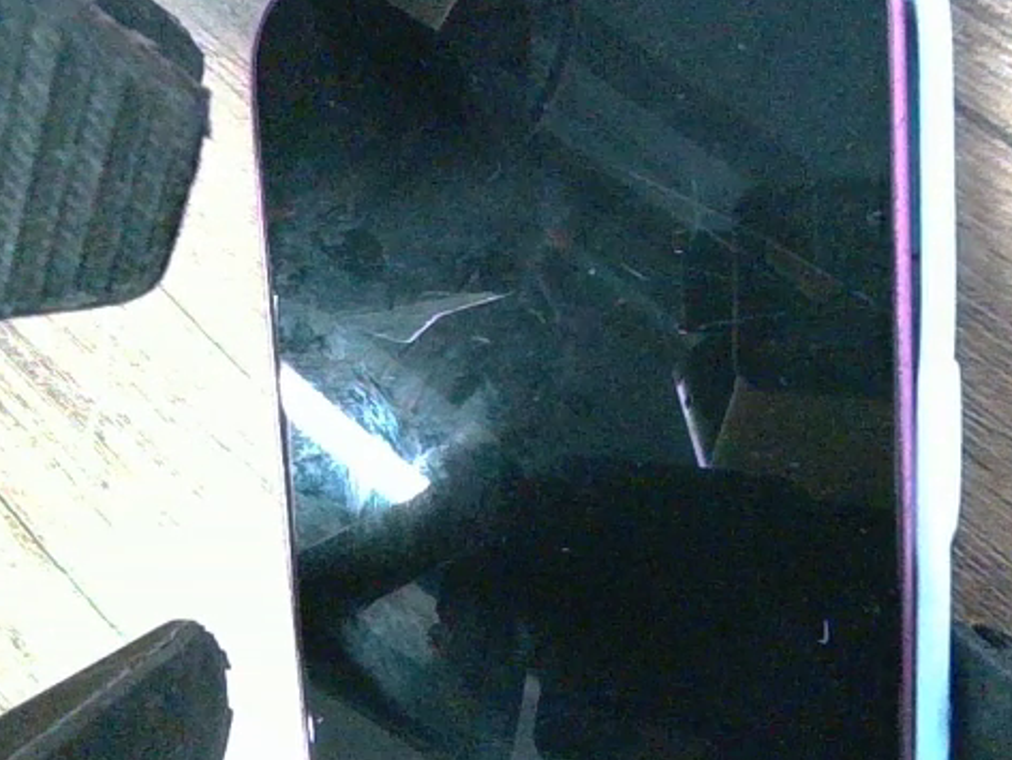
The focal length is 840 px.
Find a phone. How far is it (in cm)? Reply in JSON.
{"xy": [608, 215], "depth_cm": 8.5}
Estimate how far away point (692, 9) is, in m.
0.080
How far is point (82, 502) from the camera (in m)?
0.140
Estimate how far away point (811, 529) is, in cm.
8.0
